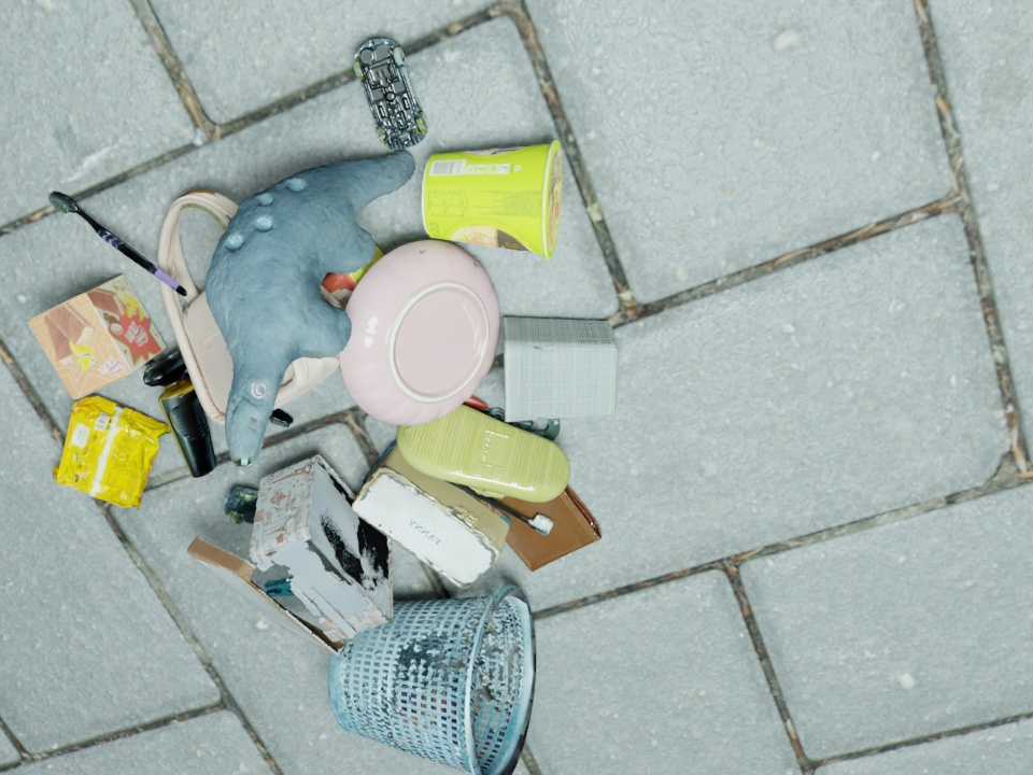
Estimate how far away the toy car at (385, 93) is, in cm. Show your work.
Endpoints: (371, 37), (410, 147)
Real span ≈ 11.2 cm
Apparent span = √((410 - 371)² + (147 - 37)²) = 117 px
Focal length ≈ 990 px
Depth = focal length · real span / apparent span = 990 · 11.2 / 117 = 94.8 cm
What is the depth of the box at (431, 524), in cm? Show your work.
Endpoints: (368, 473), (493, 564)
Real span ≈ 17.4 cm
Apparent span = √((493 - 368)² + (564 - 473)²) = 155 px
Depth = focal length · real span / apparent span = 990 · 17.4 / 155 = 111.1 cm
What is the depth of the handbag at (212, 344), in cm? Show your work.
Endpoints: (171, 204), (296, 398)
Real span ≈ 23.5 cm
Apparent span = √((296 - 171)² + (398 - 204)²) = 231 px
Depth = focal length · real span / apparent span = 990 · 23.5 / 231 = 100.7 cm
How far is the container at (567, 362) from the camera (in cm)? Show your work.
Endpoints: (504, 367), (617, 367)
Real span ≈ 11.7 cm
Apparent span = 617 - 504 = 113 px
Depth = focal length · real span / apparent span = 990 · 11.7 / 113 = 102.5 cm
